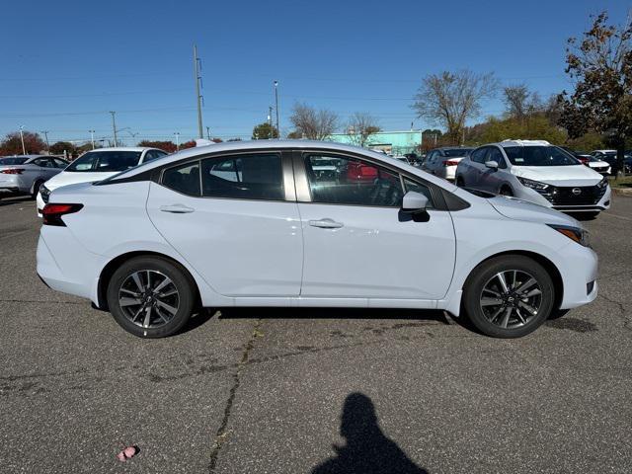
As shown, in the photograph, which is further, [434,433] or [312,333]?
[312,333]

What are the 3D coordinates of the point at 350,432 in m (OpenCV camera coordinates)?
(0.20, 1.13, 2.53)

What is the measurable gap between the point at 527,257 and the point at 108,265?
11.3 feet

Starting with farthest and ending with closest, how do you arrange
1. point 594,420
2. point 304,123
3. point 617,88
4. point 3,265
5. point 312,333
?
point 304,123 > point 617,88 > point 3,265 > point 312,333 > point 594,420

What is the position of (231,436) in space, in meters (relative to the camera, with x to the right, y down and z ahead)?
(-0.48, 1.14, 2.49)

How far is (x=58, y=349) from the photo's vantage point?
3.57m

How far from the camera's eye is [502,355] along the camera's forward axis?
11.1 feet

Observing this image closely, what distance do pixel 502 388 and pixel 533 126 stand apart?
4814 centimetres

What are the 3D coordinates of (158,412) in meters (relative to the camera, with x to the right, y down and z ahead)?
(-0.98, 1.09, 2.71)

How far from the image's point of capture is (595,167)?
2072 cm

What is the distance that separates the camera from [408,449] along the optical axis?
2371 millimetres

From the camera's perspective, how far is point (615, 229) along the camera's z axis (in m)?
8.44

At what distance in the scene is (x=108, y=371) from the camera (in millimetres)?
3193

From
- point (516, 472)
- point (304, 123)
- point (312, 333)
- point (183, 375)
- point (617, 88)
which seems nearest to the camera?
point (516, 472)

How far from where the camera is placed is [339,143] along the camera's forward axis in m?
3.73

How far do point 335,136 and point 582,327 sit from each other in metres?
59.7

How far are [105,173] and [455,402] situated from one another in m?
8.44

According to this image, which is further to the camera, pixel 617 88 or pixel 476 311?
pixel 617 88

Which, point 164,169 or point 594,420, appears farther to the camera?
point 164,169

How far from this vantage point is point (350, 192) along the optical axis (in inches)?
139

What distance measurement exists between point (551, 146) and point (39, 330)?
10.5 m

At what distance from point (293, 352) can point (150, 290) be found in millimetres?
1294

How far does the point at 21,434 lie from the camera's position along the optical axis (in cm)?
250
